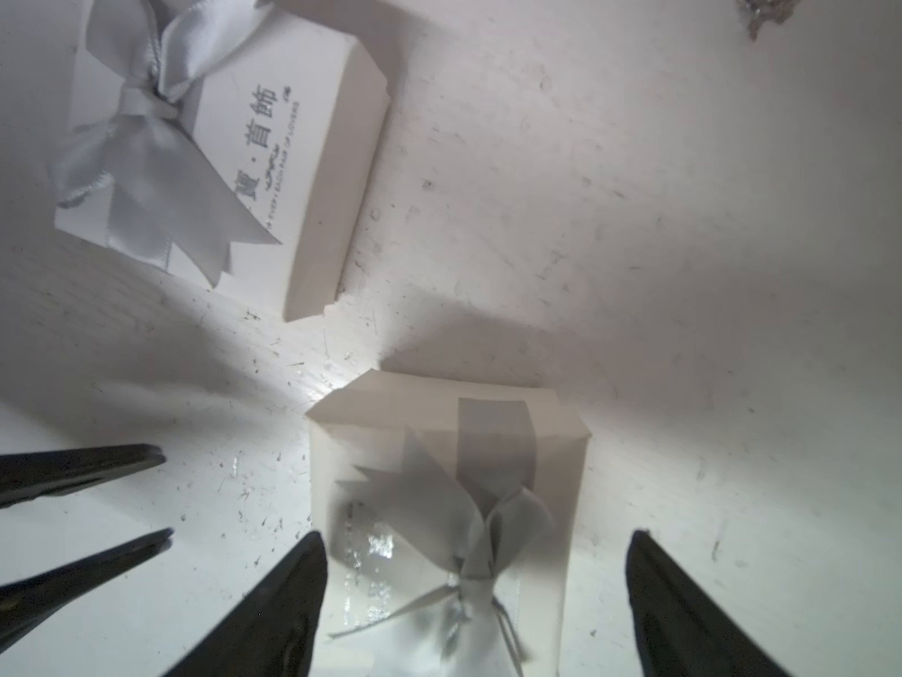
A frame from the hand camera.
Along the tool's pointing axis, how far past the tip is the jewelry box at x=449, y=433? About 0.014 m
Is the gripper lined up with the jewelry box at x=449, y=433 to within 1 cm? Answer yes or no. No
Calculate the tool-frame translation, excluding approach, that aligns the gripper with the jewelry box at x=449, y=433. 0.008 m left, then 0.023 m up
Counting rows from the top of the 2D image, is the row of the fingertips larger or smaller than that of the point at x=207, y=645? Smaller
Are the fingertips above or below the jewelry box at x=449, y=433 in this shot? Below
